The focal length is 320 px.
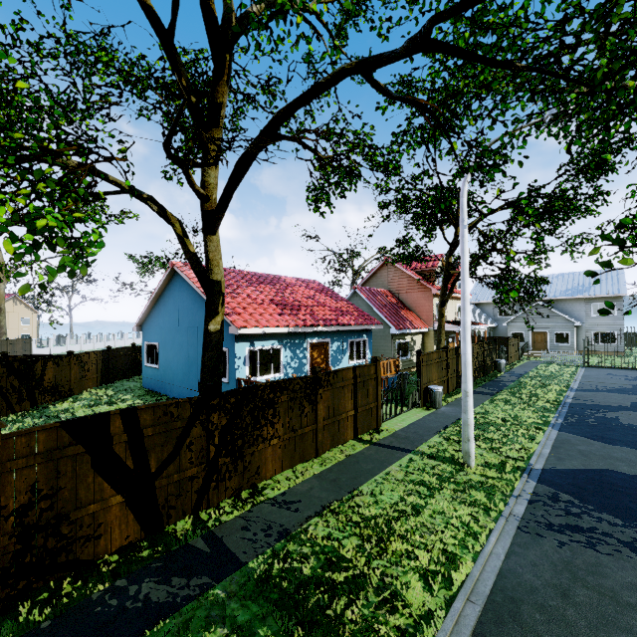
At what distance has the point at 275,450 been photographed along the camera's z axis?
26.7 ft

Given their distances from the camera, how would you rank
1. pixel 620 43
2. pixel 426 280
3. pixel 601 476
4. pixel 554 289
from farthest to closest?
1. pixel 554 289
2. pixel 426 280
3. pixel 601 476
4. pixel 620 43

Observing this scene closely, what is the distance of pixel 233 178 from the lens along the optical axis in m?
6.95

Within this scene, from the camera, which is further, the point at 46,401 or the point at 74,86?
the point at 46,401

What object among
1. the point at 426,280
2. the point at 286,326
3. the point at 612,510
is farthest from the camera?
the point at 426,280

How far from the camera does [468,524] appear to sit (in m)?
6.30

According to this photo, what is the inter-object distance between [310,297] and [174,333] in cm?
767

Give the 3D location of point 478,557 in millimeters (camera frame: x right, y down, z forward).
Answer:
(2735, 4098, 5453)

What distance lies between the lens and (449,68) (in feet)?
38.6

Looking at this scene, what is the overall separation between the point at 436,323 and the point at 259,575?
23.2 m

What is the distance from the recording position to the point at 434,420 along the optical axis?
41.8ft

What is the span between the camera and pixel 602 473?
845 centimetres

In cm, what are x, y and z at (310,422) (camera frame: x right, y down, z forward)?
(-24, 298, 912)

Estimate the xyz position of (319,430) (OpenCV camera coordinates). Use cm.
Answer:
(4, 327, 930)

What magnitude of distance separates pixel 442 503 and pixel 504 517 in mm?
1188

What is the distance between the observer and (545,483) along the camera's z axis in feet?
26.3

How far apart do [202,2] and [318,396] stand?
30.5 feet

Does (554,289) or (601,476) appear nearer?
(601,476)

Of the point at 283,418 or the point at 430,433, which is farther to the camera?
the point at 430,433

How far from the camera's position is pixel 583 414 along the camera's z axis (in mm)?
13688

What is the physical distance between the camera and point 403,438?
10.8 meters

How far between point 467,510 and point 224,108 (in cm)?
1050

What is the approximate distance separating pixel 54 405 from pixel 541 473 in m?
19.7
